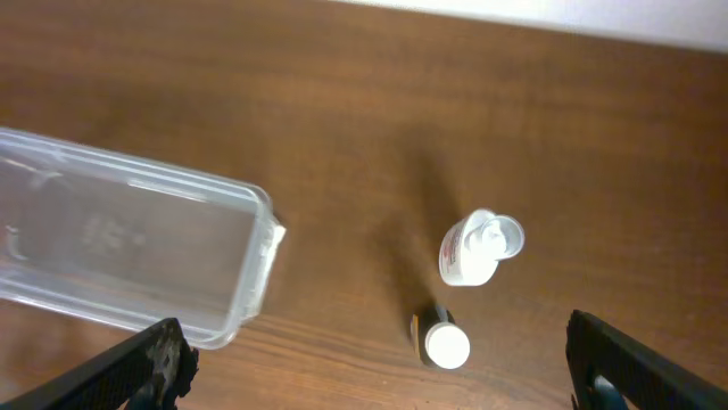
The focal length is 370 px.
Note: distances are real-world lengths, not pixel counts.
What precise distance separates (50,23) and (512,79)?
0.583 meters

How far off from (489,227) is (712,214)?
313 millimetres

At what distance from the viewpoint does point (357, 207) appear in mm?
404

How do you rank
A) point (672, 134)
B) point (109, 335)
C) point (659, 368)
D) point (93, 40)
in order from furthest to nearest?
point (93, 40) → point (672, 134) → point (109, 335) → point (659, 368)

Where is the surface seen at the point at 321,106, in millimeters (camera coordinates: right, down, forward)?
(-46, -114, 432)

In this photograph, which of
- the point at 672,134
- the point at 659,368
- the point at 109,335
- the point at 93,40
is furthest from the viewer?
the point at 93,40

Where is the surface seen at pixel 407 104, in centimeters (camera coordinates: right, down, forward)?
(5.5, -11.6, 43.1)

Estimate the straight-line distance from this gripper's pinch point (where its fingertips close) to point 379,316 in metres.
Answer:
0.295

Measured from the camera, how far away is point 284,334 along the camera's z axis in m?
0.375

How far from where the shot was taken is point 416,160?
41.5 centimetres

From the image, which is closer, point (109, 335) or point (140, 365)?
point (140, 365)

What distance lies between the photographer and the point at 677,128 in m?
0.418

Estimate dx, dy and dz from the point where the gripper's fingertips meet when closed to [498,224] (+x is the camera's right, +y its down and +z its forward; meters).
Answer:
(0.100, -0.019, 0.172)

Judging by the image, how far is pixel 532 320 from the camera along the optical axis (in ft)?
1.226

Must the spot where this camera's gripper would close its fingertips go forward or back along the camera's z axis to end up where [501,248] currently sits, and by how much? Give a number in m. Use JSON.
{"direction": "forward", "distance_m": 0.169}

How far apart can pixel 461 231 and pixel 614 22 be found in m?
0.348

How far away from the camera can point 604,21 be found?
43.1 centimetres

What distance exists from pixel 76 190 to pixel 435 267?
40.9 centimetres

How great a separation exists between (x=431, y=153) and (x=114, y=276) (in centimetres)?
37.0

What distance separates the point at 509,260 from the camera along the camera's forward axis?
38.8cm

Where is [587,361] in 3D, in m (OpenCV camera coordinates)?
(0.050, 0.035, 0.080)

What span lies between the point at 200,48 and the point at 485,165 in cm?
37.1

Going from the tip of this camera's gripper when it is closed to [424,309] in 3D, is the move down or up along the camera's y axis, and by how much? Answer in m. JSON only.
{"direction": "down", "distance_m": 0.073}

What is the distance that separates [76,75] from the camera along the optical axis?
1.474 feet

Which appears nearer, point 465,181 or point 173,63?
point 465,181

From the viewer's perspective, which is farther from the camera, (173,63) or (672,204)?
(173,63)

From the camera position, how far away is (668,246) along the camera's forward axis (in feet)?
1.274
